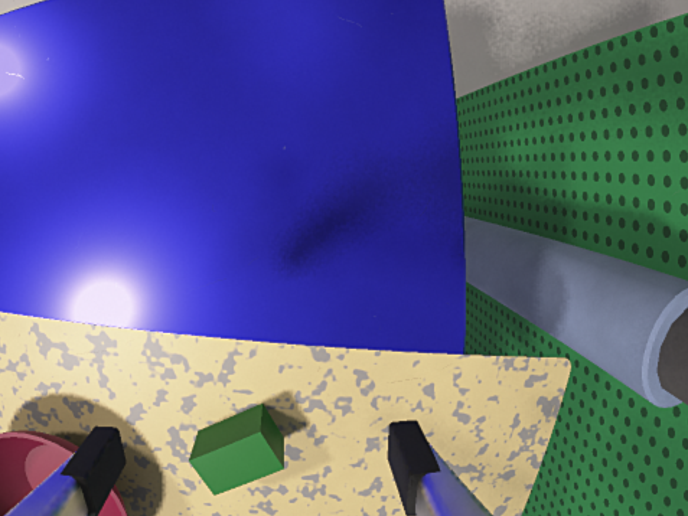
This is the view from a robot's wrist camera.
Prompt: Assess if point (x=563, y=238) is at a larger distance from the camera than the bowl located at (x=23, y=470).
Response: yes

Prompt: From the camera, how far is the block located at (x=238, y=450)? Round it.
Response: 22 cm from the camera.

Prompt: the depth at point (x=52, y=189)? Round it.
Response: 22 cm or so.

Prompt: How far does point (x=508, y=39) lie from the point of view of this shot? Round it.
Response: Depth: 108 cm.

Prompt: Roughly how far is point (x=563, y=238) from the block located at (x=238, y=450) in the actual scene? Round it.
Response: Straight line: 50 cm.

